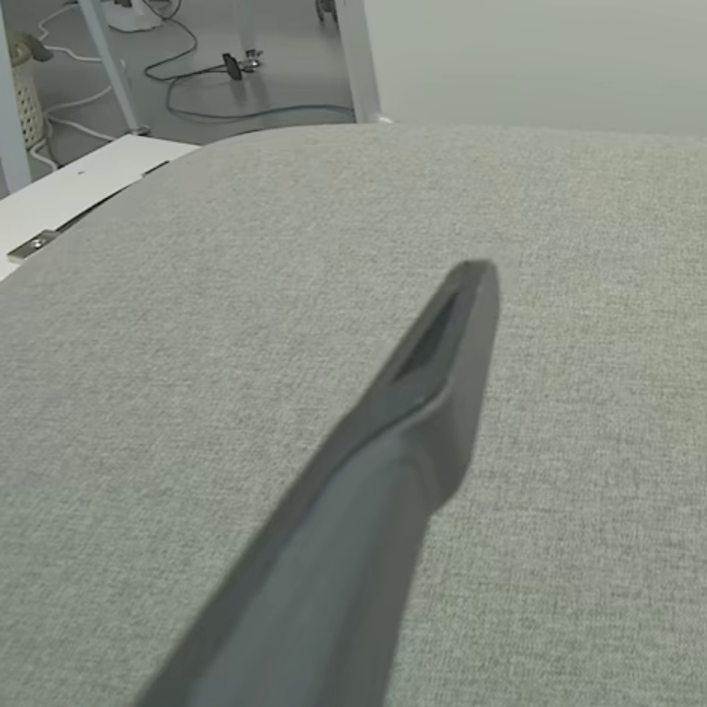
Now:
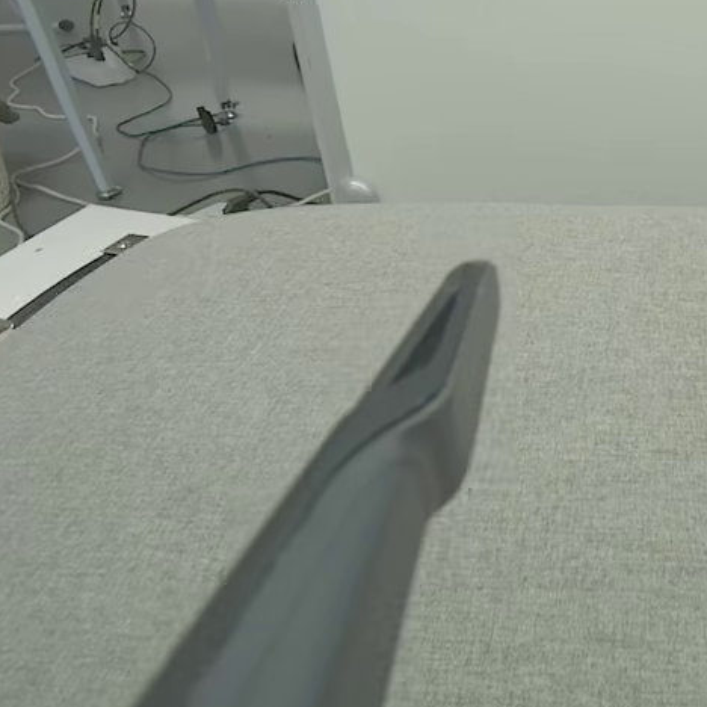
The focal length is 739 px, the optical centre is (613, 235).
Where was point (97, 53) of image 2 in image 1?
[124, 0]
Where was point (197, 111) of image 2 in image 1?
[222, 57]
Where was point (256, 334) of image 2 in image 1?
[309, 217]
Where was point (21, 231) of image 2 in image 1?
[54, 162]
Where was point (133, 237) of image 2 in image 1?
[169, 163]
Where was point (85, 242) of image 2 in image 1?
[124, 167]
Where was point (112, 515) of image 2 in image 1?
[194, 345]
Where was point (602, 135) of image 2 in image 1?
[617, 79]
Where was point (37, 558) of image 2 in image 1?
[131, 373]
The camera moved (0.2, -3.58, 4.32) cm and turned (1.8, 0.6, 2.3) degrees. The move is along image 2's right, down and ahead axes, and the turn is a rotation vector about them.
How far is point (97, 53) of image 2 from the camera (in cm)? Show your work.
In image 1: (124, 0)
Lens distortion: too large to triangulate
Depth by eye ≈ 168.5 cm
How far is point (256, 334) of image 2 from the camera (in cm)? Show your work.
In image 1: (309, 217)
Lens distortion: small
Without the rotation = (309, 217) rotated by (-1.8, -0.6, -2.3) degrees = (300, 253)
Parallax in y = 253 - 334 = -81 px
Pixels from centre = 253 - 235 = 18 px
Depth = (focal length * move down - pixels from centre * move ahead) / parallax = (739 * (-3.58) - 18 * 4.32) / (-81) = (-2645.62 - 77.76) / (-81) = -2723.38 / (-81) = 33.6 cm
